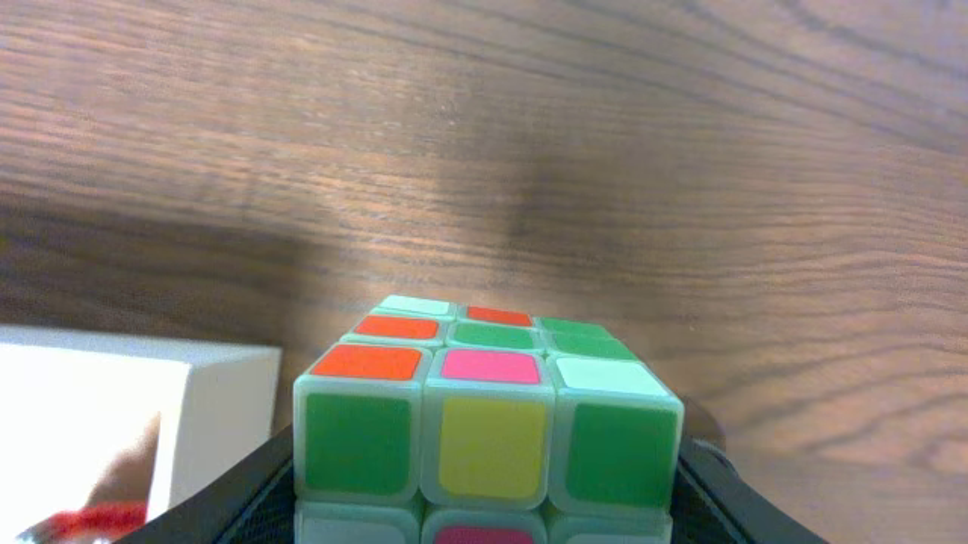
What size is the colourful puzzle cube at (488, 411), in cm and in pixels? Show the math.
Real size ≈ 2.4 cm
Endpoints: (484, 507), (491, 350)
Apparent size = √((491 − 484)² + (507 − 350)²) = 157 px
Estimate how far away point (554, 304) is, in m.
0.26
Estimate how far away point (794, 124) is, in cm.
28.8
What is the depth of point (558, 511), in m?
0.07
